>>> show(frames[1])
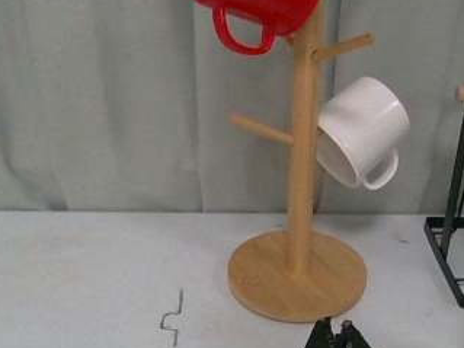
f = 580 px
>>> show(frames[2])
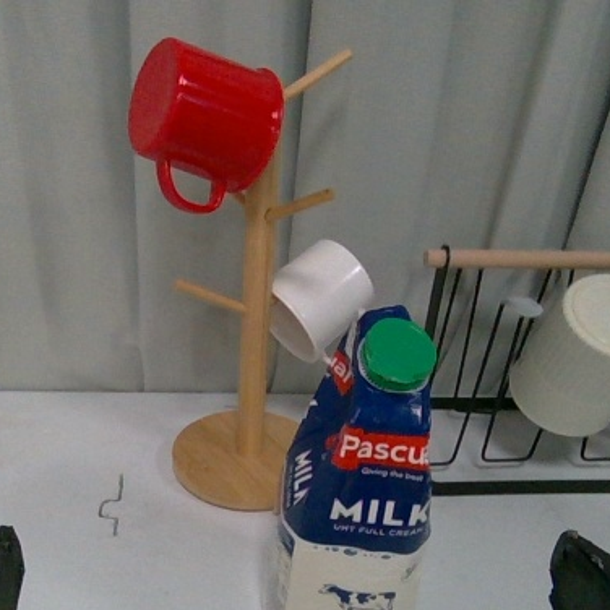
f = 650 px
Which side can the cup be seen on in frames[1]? Right
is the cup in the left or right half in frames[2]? Left
